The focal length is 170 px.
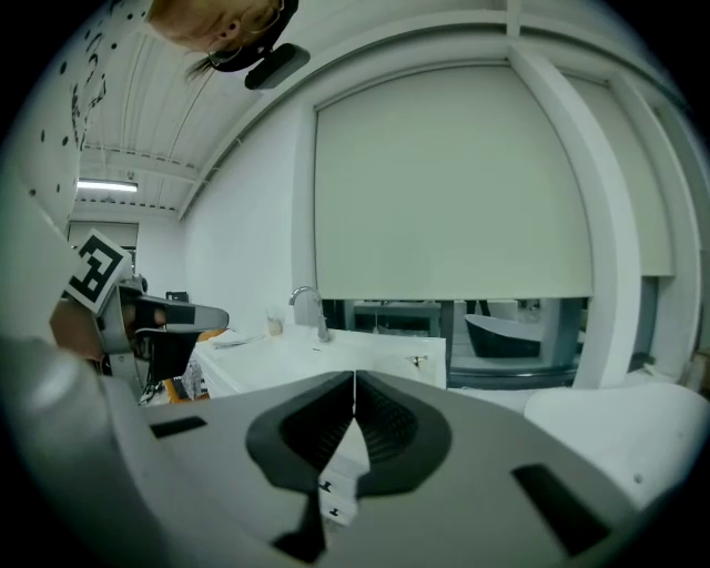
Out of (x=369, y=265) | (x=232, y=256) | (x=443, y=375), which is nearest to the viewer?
(x=443, y=375)

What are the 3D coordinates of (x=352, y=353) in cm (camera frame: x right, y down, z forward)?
(-1.2, 26.3, 64.9)

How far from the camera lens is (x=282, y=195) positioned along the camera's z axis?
0.955 m

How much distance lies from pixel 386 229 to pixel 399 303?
808 millimetres

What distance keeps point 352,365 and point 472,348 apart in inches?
51.46

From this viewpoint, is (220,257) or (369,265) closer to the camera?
(369,265)

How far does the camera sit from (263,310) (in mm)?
1069

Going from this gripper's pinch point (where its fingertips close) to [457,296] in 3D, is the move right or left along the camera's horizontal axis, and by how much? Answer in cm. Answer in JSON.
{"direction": "right", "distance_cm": 48.6}

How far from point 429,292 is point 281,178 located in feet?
3.821

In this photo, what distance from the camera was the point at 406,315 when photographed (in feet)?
4.575

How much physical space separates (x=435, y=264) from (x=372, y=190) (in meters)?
0.541

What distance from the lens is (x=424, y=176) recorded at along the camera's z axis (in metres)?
0.739

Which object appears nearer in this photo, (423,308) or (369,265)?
(369,265)

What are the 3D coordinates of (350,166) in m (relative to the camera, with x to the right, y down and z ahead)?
(-0.033, -0.762, 0.923)

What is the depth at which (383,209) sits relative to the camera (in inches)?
33.53

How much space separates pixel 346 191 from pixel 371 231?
1.038 feet

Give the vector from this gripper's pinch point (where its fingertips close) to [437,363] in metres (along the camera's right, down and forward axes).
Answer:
(0.272, 0.189, 0.376)

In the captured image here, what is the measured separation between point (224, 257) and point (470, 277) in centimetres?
192.0

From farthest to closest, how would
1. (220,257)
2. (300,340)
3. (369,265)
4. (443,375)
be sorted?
(220,257) > (369,265) > (300,340) > (443,375)

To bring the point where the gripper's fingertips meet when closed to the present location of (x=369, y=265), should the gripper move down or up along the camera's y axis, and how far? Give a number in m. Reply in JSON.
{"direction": "up", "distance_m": 0.174}

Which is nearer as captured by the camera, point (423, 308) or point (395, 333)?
point (395, 333)

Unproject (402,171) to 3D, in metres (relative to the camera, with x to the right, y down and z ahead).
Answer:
(0.254, -0.633, 0.787)

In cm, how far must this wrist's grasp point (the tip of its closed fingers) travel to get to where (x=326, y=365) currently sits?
57.9

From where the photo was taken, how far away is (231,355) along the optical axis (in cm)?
63.0

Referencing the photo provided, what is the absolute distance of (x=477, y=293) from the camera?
67.3 cm

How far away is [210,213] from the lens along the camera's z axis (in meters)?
1.615

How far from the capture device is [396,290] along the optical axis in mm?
848
